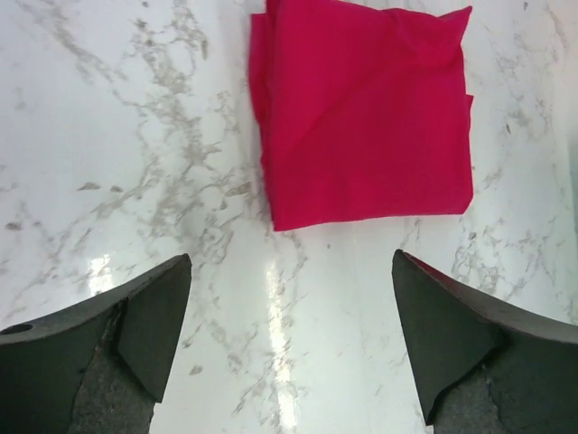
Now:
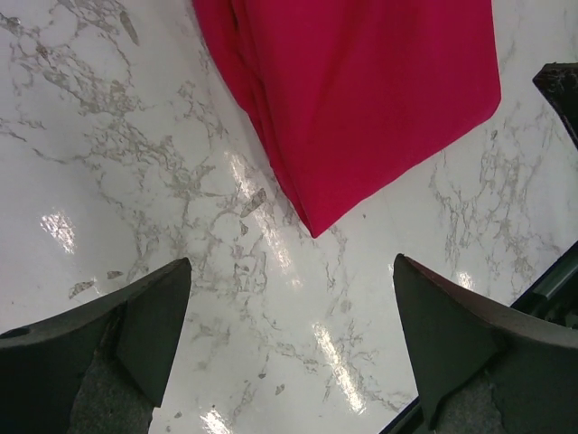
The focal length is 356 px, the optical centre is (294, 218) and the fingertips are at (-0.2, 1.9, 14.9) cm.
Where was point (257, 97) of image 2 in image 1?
[267, 112]
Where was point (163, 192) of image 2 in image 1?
[177, 150]
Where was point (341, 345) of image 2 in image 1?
[270, 361]
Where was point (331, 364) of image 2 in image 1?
[254, 376]
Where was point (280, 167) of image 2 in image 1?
[265, 166]
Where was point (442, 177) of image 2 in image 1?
[412, 249]
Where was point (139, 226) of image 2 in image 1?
[150, 165]
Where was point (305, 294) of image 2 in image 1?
[253, 287]
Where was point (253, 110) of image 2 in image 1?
[262, 123]
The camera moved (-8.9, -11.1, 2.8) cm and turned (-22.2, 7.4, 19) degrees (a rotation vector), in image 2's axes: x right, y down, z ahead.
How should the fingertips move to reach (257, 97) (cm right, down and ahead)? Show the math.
Match in image 1: (267, 112)
Lens distortion: small
Without the rotation = (267, 112) rotated by (22.2, -7.4, -19) degrees = (140, -42)
Disparity in y = -42 - 97 = -139 px
Pixels from centre = -42 - 218 = -260 px
Depth = (focal length * move down - pixels from centre * move ahead) / disparity = (356 * (-11.1) - (-260) * 2.8) / (-139) = (-3951.6 - (-728)) / (-139) = -3223.6 / (-139) = 23.2 cm
Right of the camera = (x - centre x) * depth / focal length = (257 - 294) * 23.2 / 356 = -2.4 cm
Down from the camera = (y - centre y) * depth / focal length = (97 - 218) * 23.2 / 356 = -7.9 cm
Offset = (right, down, depth) - fingertips = (-2.4, -7.9, 23.2) - (-0.2, 1.9, 14.9) = (-2.2, -9.8, 8.3) cm
Would the fingertips close on that exact spot? no
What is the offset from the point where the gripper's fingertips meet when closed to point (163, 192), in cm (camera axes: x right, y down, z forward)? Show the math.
Match in image 1: (177, 150)
Lens distortion: small
Without the rotation = (177, 150) rotated by (22.2, -7.4, -19) degrees = (56, 44)
Disparity in y = 44 - 192 = -148 px
Pixels from centre = 44 - 218 = -174 px
Depth = (focal length * move down - pixels from centre * move ahead) / disparity = (356 * (-11.1) - (-174) * 2.8) / (-148) = (-3951.6 - (-487.2)) / (-148) = -3464.4 / (-148) = 23.4 cm
Right of the camera = (x - centre x) * depth / focal length = (163 - 294) * 23.4 / 356 = -8.6 cm
Down from the camera = (y - centre y) * depth / focal length = (192 - 218) * 23.4 / 356 = -1.7 cm
Offset = (right, down, depth) - fingertips = (-8.6, -1.7, 23.4) - (-0.2, 1.9, 14.9) = (-8.4, -3.6, 8.5) cm
Would the fingertips close on that exact spot? no
